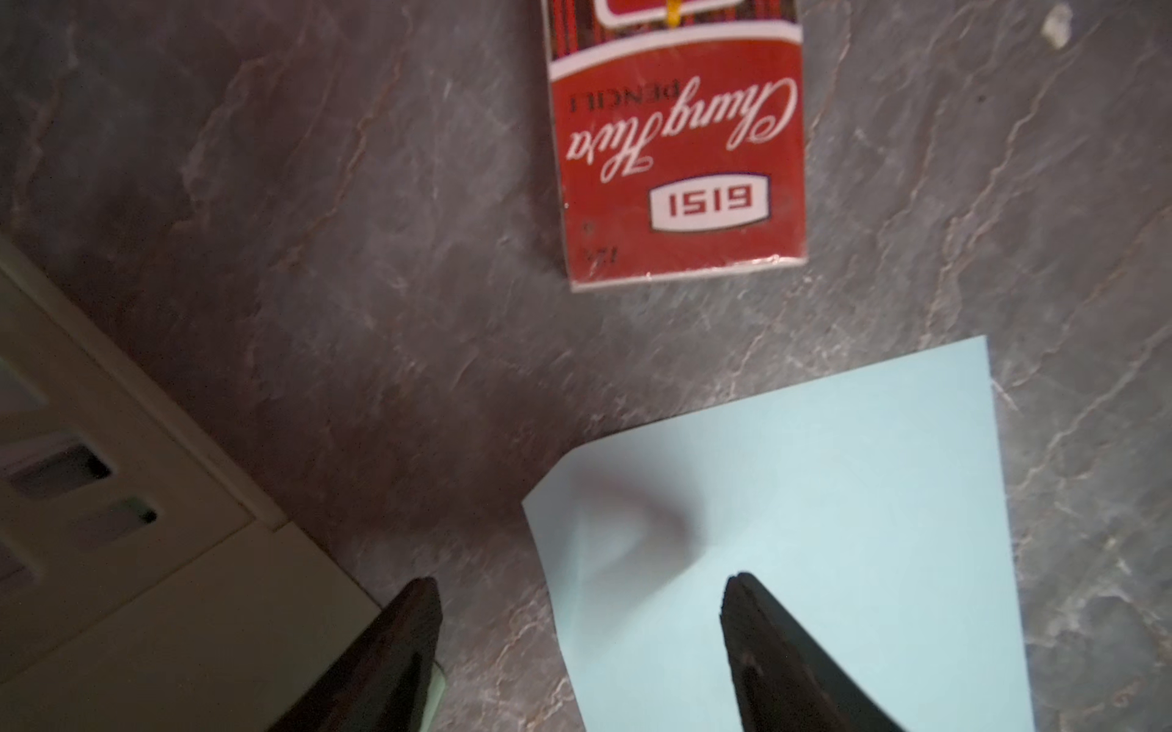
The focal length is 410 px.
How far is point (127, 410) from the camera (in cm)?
10.3
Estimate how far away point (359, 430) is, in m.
0.110
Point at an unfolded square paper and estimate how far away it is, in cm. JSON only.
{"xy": [825, 507], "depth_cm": 10.5}
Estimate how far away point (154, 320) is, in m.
0.108
